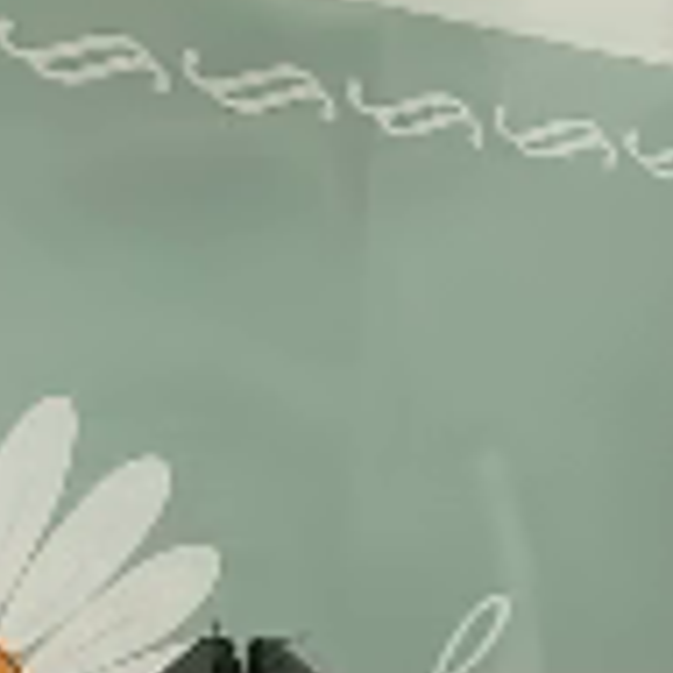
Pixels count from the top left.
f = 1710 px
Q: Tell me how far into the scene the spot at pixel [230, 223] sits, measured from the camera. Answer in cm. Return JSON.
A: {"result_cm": 30.0}
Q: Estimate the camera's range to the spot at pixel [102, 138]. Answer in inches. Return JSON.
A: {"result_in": 11.3}
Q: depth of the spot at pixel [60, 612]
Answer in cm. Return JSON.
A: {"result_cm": 28.2}
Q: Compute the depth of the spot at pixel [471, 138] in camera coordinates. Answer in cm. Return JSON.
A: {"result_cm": 33.1}
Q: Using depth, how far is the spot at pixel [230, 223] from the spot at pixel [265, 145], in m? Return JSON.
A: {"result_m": 0.016}
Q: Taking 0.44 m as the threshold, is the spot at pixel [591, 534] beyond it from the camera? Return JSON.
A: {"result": false}
